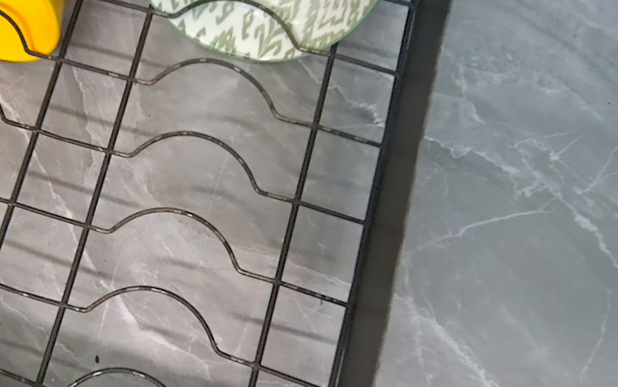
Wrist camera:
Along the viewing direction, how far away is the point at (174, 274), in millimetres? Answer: 234 mm
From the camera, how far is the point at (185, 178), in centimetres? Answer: 24.9 cm
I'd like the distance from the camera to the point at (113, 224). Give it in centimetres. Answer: 23.5 cm
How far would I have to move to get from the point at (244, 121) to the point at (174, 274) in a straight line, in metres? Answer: 0.082 m
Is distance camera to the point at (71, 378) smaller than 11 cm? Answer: no
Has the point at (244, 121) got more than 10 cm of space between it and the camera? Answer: yes
